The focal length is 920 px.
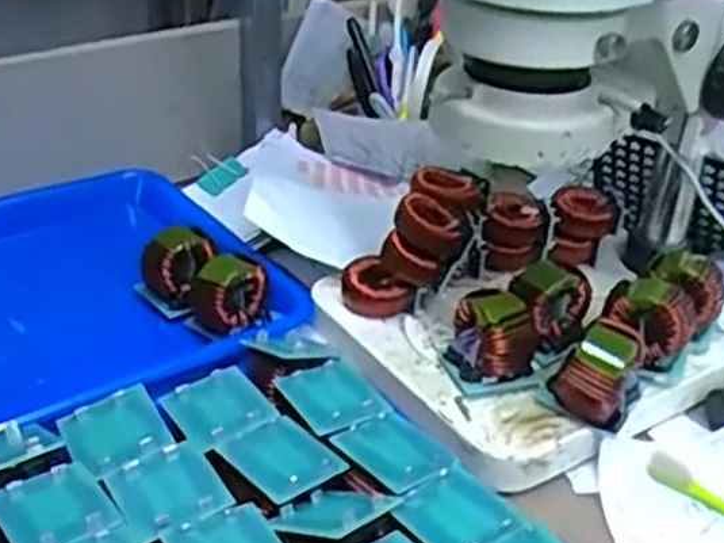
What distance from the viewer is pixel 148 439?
0.438 m

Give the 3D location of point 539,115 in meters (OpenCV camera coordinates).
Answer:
(0.089, -0.078, 0.465)

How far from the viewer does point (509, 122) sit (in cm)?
45.8

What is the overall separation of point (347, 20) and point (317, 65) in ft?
0.152

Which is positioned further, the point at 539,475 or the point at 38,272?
the point at 38,272

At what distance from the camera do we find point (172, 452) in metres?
0.437

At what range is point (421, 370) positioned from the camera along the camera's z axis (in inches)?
21.32

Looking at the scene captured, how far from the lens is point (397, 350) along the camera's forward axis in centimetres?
55.4

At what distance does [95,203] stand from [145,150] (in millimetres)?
120

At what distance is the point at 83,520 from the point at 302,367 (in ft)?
0.484

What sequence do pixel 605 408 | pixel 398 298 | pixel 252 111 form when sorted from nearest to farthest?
pixel 605 408 < pixel 398 298 < pixel 252 111

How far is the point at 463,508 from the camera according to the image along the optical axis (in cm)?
42.1

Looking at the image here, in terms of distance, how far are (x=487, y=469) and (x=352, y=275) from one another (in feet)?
0.524

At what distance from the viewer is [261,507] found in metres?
0.427

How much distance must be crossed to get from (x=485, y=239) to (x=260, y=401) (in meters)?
0.222

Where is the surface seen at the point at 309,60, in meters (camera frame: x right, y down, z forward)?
(-0.046, -0.185, 0.805)

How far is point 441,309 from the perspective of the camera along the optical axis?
592 millimetres

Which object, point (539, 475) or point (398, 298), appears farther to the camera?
point (398, 298)

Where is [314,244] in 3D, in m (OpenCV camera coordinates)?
(-0.033, -0.019, 0.635)

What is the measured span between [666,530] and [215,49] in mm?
506

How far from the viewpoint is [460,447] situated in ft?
1.629

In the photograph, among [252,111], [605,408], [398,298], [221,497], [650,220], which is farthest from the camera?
[252,111]

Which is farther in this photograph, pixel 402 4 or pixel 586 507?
pixel 402 4
